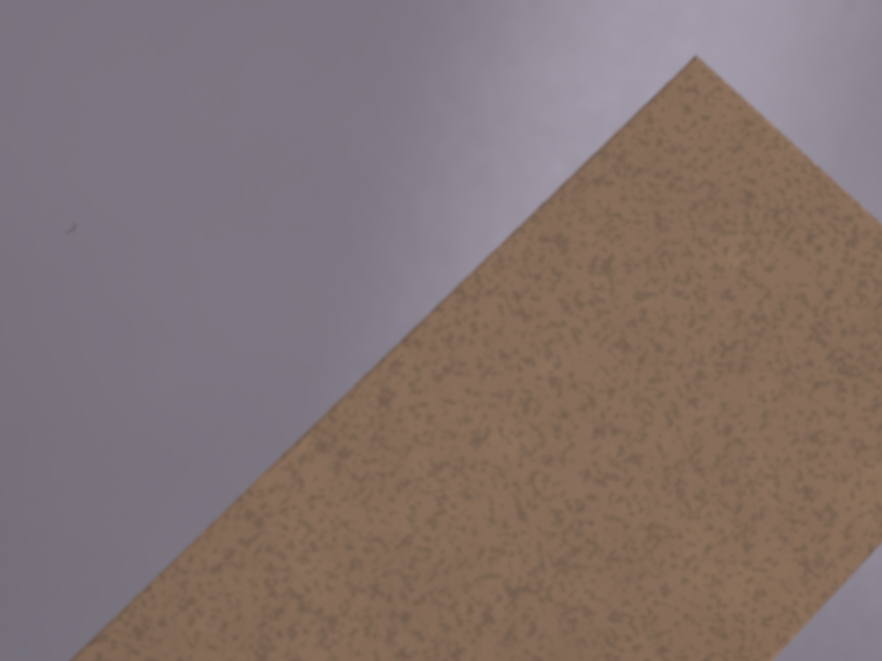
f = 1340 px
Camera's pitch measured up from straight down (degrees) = 14 deg
